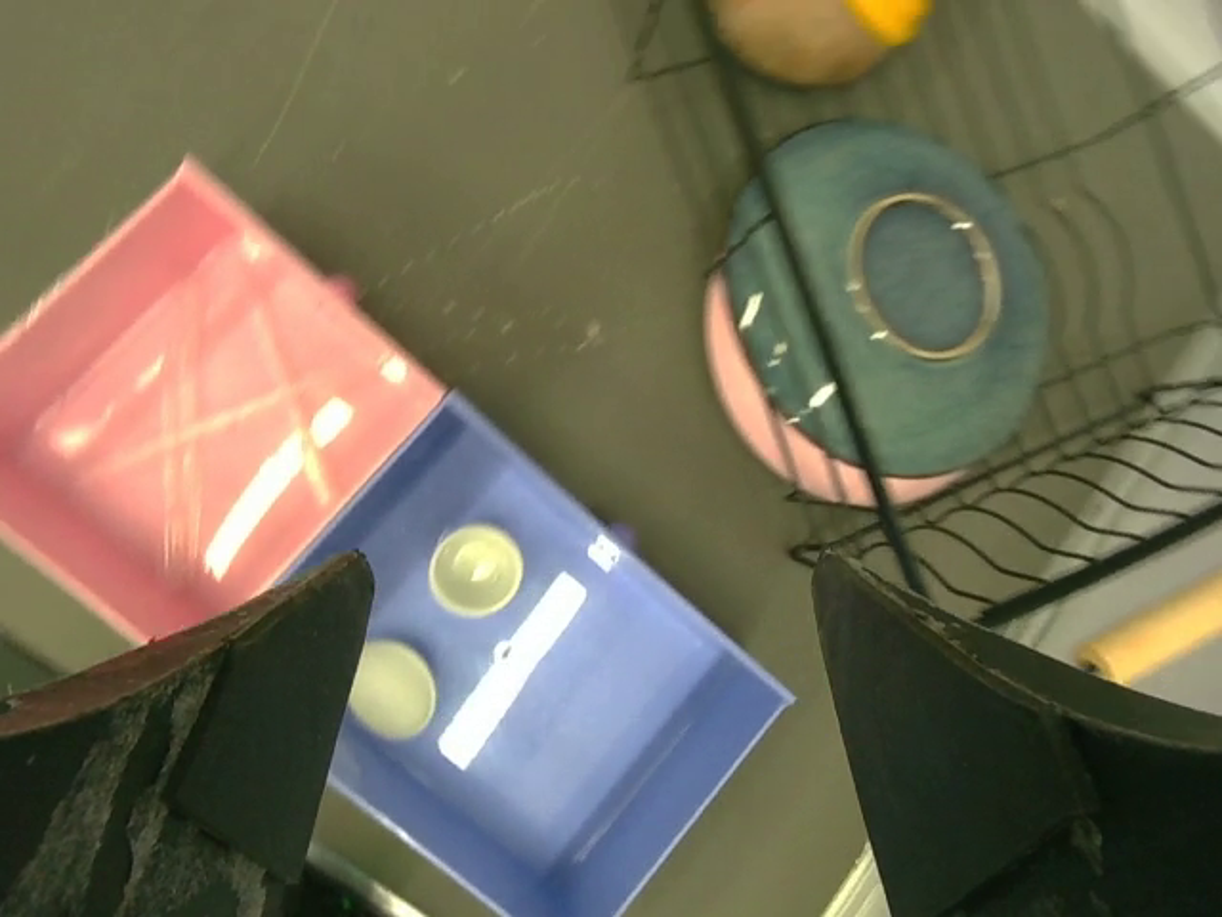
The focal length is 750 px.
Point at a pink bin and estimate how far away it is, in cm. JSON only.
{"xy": [201, 400], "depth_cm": 38.5}
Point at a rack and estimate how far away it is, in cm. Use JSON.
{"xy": [1037, 86], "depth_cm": 48.2}
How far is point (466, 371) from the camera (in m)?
0.416
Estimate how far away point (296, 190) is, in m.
0.399
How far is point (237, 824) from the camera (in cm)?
9.4
